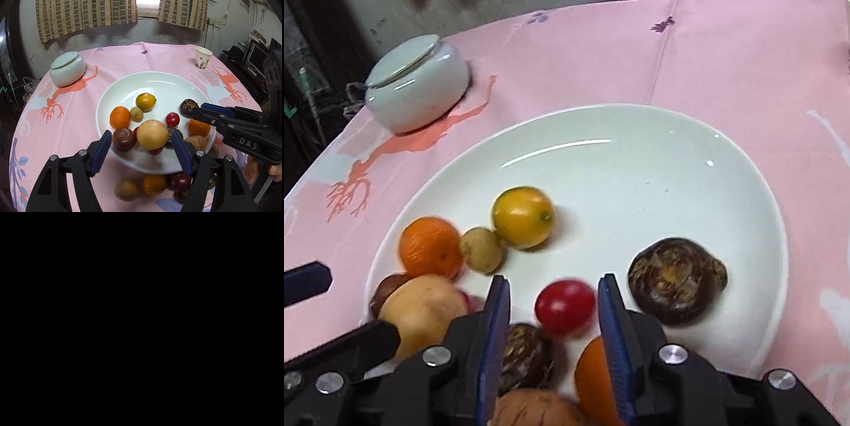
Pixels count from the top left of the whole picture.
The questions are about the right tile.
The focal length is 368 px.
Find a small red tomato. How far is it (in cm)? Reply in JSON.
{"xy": [563, 307], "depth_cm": 17.3}
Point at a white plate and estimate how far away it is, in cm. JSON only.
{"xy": [620, 144], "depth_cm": 26.0}
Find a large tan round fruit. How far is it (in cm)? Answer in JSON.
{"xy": [421, 314], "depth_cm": 14.8}
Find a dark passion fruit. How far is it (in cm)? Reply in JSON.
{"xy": [676, 272], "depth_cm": 16.0}
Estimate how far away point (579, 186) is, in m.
0.258
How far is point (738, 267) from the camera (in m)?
0.171
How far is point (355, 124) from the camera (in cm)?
50.0
